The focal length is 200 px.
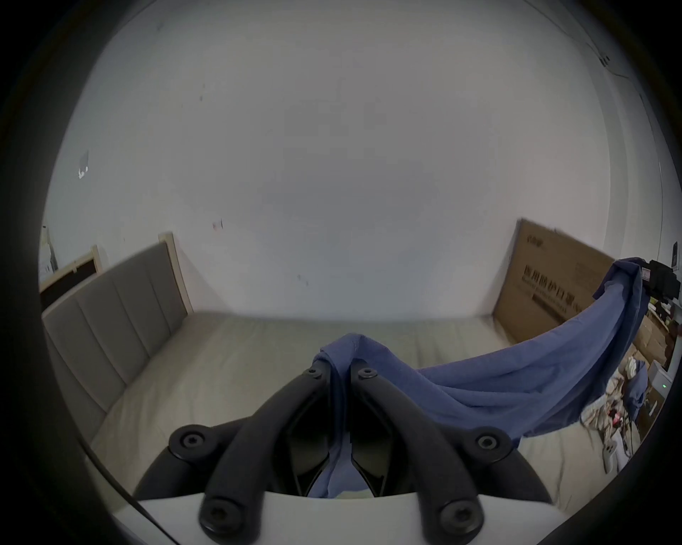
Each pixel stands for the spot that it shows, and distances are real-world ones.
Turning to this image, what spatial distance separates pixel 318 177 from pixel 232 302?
2.024 ft

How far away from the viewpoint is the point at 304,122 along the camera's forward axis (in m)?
0.52

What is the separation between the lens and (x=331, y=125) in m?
0.53

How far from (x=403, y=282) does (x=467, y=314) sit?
401 millimetres

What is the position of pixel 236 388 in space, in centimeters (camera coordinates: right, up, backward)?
(-29.8, -32.8, -46.2)

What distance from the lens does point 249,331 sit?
0.70 m

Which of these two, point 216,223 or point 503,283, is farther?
point 503,283

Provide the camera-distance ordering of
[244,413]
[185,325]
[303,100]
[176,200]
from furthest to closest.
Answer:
[185,325] → [176,200] → [303,100] → [244,413]

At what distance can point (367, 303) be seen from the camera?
2.579 feet

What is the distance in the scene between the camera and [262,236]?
67.5 centimetres

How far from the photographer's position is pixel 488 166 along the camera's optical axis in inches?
22.01

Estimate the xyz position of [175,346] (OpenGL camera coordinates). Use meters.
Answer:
(-0.638, -0.280, -0.565)

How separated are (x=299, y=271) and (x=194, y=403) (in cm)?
56.8

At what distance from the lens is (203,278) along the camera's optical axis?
0.74 m

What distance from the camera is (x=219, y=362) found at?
53.7cm

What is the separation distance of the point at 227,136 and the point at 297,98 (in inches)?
10.87

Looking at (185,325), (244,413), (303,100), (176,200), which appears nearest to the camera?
(244,413)

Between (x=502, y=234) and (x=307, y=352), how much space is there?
90.6 centimetres

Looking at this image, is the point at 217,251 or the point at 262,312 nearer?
the point at 217,251

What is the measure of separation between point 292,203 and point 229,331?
54.0cm

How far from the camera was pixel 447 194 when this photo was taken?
61.6 centimetres

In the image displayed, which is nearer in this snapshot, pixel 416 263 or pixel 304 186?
pixel 304 186

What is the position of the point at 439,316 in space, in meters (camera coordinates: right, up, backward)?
(0.439, -0.194, -0.821)
